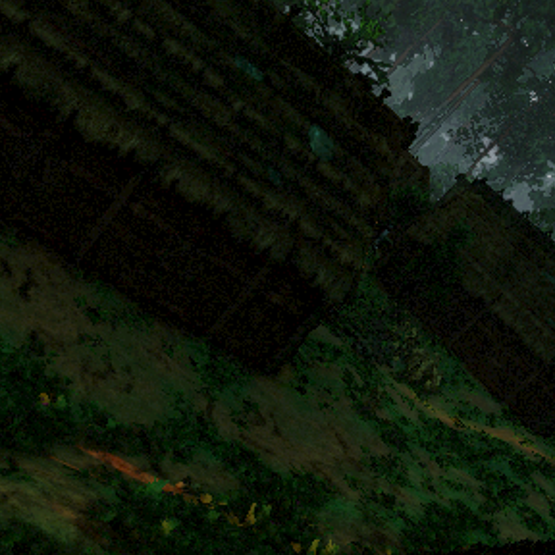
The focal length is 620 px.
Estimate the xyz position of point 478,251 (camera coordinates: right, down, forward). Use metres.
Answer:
(11.08, -1.45, 32.97)

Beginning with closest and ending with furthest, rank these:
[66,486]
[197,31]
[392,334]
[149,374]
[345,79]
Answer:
[66,486] < [149,374] < [197,31] < [345,79] < [392,334]

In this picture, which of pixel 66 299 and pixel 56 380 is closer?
pixel 56 380

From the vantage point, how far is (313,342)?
2256 cm

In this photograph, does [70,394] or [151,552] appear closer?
[151,552]

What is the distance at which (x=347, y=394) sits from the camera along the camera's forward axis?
63.0ft

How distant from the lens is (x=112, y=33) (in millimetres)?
14005

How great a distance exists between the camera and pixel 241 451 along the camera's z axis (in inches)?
520

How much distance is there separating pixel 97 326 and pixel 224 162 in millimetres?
4817

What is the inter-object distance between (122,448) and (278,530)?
317 cm

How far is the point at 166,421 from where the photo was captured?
504 inches

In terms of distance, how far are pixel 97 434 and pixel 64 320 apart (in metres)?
3.16

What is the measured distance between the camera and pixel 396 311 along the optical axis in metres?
31.7

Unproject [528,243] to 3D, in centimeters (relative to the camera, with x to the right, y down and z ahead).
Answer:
(1410, -191, 3347)

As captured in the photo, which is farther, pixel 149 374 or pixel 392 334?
pixel 392 334

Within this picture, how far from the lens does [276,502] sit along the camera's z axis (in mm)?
11370

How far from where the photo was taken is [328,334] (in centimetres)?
2449

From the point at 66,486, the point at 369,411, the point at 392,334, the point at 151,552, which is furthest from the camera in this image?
the point at 392,334

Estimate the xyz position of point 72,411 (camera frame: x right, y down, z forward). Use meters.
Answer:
(-3.57, 2.34, 11.21)

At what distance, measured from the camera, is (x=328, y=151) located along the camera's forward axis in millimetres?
16827

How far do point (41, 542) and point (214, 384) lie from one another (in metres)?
9.43

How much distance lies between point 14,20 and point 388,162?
10.5m

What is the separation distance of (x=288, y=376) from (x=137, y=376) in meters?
6.14
